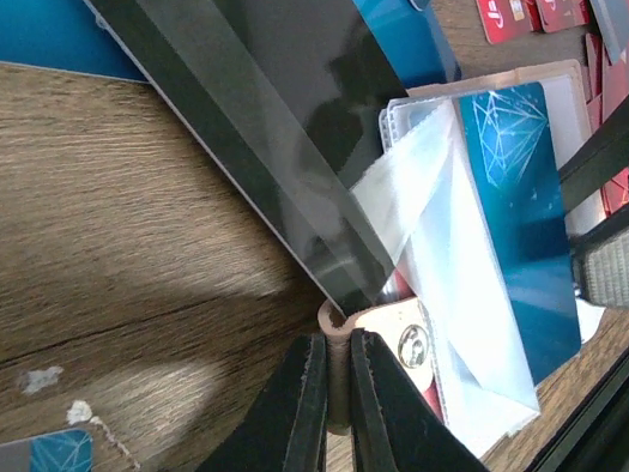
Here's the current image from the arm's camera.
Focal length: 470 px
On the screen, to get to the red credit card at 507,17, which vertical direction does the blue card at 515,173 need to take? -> up
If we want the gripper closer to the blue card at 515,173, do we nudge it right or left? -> right
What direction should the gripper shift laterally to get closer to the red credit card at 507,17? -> right
